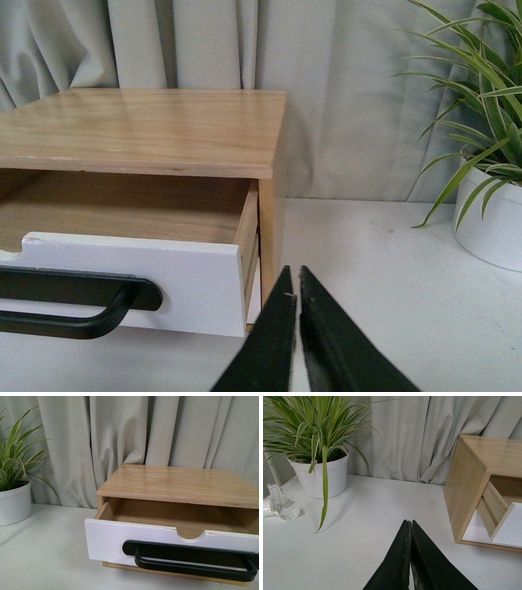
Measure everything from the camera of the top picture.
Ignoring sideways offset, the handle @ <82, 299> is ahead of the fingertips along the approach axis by 7.7 centimeters.
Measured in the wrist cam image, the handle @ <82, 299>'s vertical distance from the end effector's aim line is 9.5 centimeters down.
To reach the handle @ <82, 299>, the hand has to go left.
